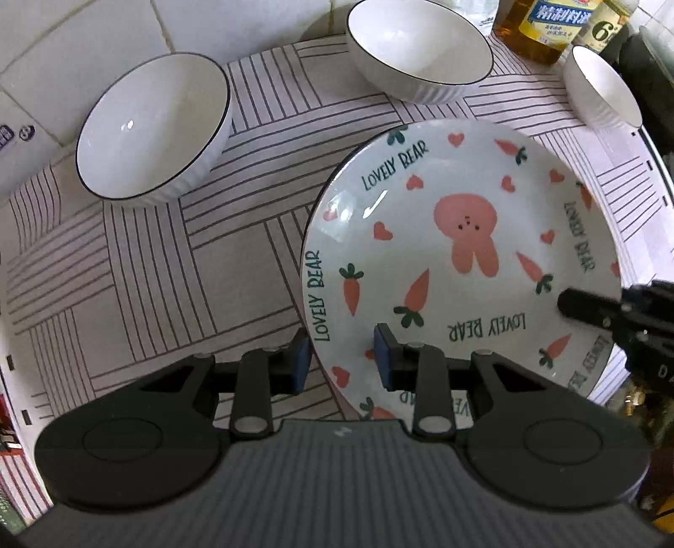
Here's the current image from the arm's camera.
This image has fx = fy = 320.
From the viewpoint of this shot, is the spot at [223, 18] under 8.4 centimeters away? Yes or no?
no

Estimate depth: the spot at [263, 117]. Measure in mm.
about 228 millimeters

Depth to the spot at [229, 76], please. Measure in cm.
about 23.6 centimeters

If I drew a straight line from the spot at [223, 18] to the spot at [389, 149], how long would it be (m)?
about 0.201 meters

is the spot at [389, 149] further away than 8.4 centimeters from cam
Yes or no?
yes

